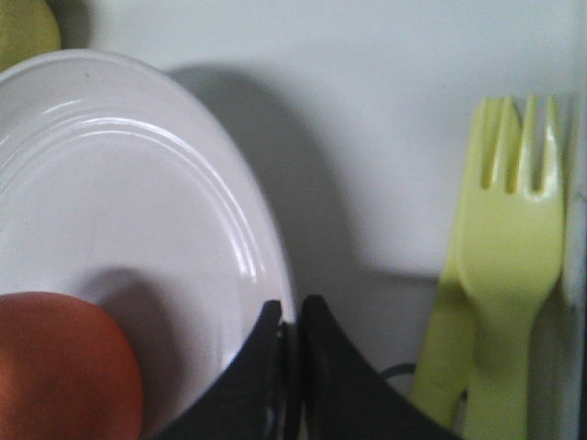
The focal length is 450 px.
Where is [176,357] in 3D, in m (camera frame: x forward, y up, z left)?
(0.150, -0.049, 0.038)

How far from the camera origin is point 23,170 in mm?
190

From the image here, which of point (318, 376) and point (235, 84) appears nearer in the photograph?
point (318, 376)

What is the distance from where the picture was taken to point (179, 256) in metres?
0.155

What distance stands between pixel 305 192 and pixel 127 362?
0.080 m

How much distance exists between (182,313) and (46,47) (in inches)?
6.17

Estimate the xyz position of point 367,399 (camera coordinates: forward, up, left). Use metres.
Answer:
(0.070, -0.029, -0.012)

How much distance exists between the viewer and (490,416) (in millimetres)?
106

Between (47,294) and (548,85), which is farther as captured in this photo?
(47,294)

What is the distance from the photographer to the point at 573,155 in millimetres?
111

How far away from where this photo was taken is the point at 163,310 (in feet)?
0.509

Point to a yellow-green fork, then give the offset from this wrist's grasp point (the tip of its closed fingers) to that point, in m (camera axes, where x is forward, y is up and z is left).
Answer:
[500,276], offset (-0.004, 0.015, -0.049)

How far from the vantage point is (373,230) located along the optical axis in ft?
0.459

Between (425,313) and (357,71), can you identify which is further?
(357,71)

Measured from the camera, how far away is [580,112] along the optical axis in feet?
0.365

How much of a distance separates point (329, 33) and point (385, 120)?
0.042 m

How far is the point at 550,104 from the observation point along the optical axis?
11.6 centimetres

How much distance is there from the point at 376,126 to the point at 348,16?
0.044m
